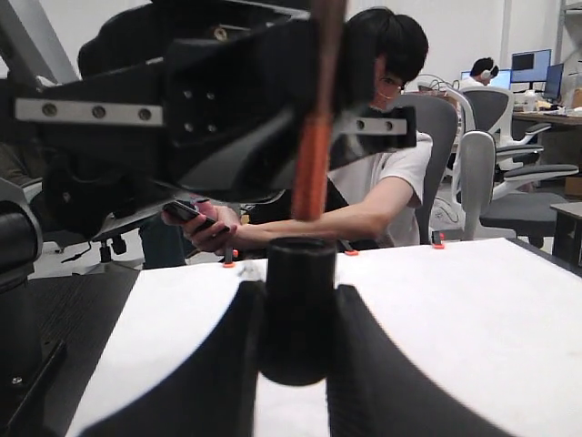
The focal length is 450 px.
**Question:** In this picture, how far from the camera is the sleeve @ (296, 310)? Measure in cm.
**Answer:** 10.3

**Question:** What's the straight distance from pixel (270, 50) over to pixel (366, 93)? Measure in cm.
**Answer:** 2.7

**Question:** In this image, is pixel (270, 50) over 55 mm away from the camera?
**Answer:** yep

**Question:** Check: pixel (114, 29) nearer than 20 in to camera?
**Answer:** yep

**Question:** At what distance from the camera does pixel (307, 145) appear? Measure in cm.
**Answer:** 11.6

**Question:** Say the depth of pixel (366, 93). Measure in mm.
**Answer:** 110

